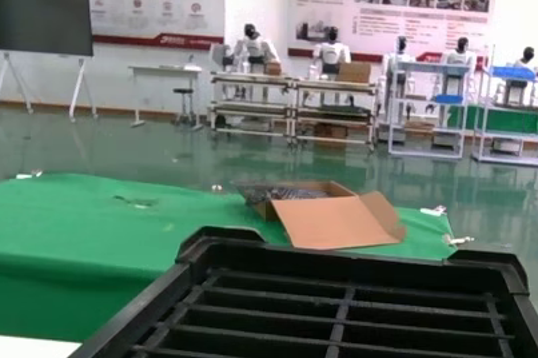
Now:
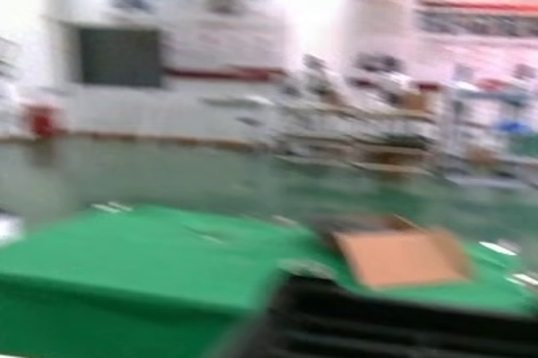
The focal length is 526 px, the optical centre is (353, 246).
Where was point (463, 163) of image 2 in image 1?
[403, 135]
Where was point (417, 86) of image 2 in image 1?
[357, 57]
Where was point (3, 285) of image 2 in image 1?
out of view
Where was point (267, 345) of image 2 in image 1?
[184, 299]
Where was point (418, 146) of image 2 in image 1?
[359, 118]
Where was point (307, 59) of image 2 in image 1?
[246, 28]
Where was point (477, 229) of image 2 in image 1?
[415, 199]
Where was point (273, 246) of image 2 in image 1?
[203, 212]
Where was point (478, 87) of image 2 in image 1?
[417, 59]
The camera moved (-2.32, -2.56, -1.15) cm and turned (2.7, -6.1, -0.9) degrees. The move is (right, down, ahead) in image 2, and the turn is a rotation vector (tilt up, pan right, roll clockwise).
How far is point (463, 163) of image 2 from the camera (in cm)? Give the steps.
In image 1: (403, 135)
Lens distortion: small
With the camera's turn undone = (403, 135) rotated by (-2.7, 6.1, 0.9) degrees = (461, 160)
Parallax in y = 160 - 163 = -3 px, too small to triangulate
Estimated depth ≈ 675.0 cm
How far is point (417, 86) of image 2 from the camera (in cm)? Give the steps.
In image 1: (357, 57)
Lens distortion: small
With the camera's turn undone = (357, 57) rotated by (-2.7, 6.1, 0.9) degrees = (416, 84)
Parallax in y = 84 - 86 = -2 px, too small to triangulate
Estimated depth ≈ 673.6 cm
